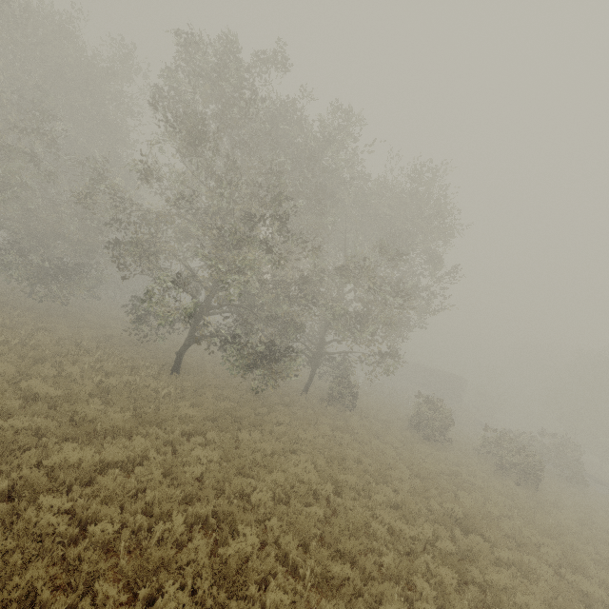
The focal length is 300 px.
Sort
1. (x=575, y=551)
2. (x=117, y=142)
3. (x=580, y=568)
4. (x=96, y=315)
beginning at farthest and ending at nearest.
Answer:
(x=96, y=315) > (x=117, y=142) > (x=575, y=551) > (x=580, y=568)

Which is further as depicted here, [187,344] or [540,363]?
[540,363]

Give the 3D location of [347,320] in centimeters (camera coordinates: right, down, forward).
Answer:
(265, 96, 1861)

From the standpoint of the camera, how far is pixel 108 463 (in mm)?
7582

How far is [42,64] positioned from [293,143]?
1540 centimetres

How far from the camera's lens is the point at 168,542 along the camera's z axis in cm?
548

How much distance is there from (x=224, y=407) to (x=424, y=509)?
8.84 m

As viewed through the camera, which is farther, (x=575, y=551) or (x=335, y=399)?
(x=335, y=399)

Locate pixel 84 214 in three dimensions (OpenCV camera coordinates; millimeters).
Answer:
(-15690, -6405, 21688)

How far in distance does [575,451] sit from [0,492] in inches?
1257

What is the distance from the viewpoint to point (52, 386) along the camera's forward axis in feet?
34.2

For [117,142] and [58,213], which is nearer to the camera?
[58,213]

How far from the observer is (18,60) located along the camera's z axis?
17.0 m

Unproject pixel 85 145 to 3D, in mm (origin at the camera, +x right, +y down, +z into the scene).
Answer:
(-14778, -10739, 20516)

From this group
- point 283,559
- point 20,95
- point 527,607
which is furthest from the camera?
point 20,95

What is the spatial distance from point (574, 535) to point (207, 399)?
16.6 meters

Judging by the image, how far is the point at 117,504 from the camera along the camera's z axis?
20.9 ft

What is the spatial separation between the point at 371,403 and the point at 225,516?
2212cm

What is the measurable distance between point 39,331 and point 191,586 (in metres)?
14.9

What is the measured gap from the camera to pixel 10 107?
15.7 metres

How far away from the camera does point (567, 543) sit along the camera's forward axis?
1099 centimetres

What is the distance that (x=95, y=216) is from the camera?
2256 centimetres

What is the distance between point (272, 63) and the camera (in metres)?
13.8
